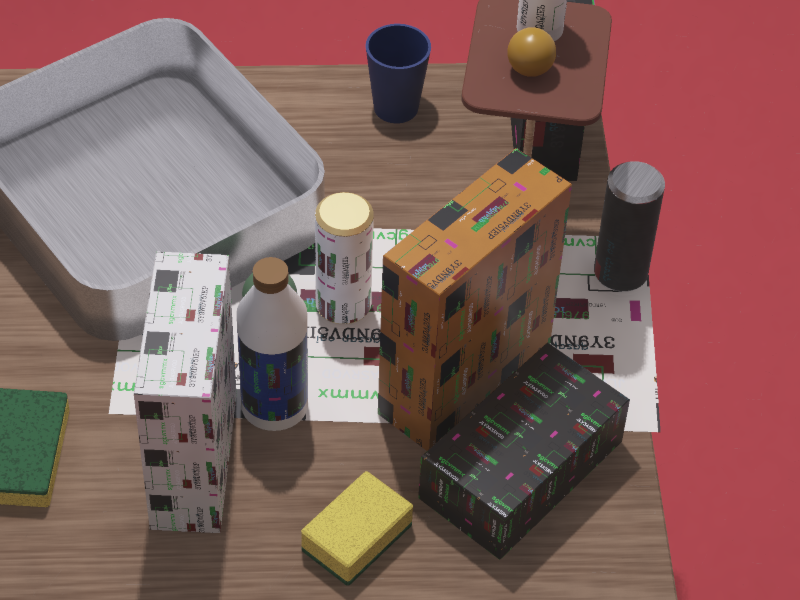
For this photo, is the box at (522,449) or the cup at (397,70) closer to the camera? the box
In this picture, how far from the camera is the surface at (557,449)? ~1.76 metres
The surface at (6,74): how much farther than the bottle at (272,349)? ~0.38 metres
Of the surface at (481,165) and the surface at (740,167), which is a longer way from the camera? the surface at (740,167)
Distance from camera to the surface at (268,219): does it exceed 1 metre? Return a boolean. true
